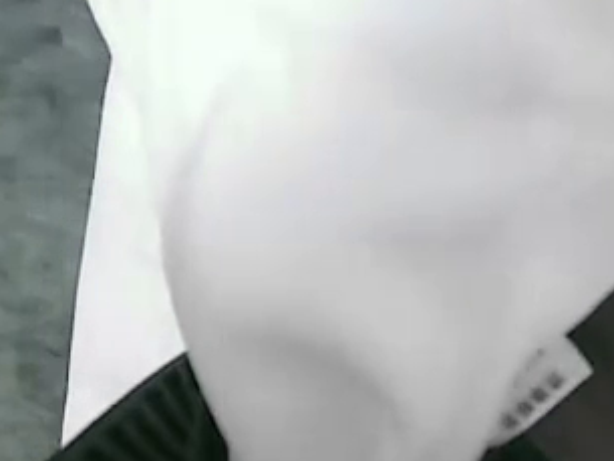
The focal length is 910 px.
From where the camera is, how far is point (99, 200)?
0.225 m

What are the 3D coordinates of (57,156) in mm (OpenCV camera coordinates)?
(-60, -18, 225)

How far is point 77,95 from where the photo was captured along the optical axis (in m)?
0.222

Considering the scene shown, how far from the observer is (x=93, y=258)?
0.742ft

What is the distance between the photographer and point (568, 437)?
0.220 m

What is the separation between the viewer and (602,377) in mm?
215

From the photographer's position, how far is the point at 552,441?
0.723 feet

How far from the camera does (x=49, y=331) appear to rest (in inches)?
9.27

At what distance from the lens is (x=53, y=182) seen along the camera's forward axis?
227 mm

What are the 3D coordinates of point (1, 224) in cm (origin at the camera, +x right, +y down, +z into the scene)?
(-7.5, -0.2, 22.9)

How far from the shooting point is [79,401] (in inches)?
9.31

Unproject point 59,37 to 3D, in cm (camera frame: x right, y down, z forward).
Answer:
(-5.8, -4.6, 21.9)
